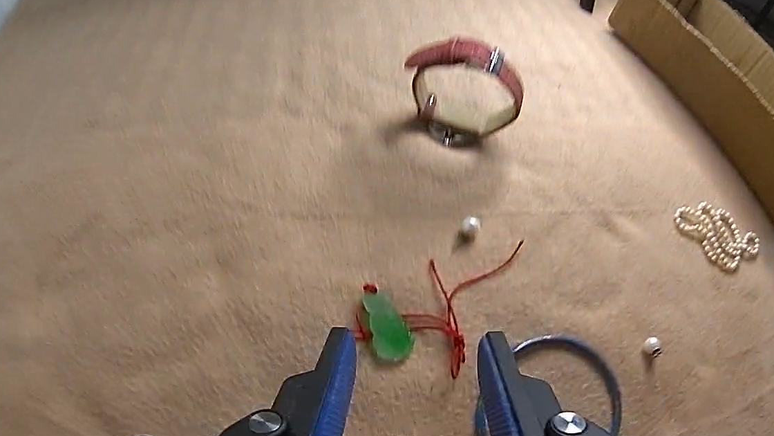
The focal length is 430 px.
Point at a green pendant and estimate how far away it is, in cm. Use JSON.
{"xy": [394, 342], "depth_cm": 17.1}
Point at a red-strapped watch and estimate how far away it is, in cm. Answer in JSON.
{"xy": [459, 120], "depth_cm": 22.9}
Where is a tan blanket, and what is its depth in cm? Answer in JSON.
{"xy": [175, 170], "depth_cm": 19.0}
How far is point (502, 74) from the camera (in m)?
0.194
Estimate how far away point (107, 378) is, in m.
0.139
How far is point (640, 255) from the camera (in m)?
0.212
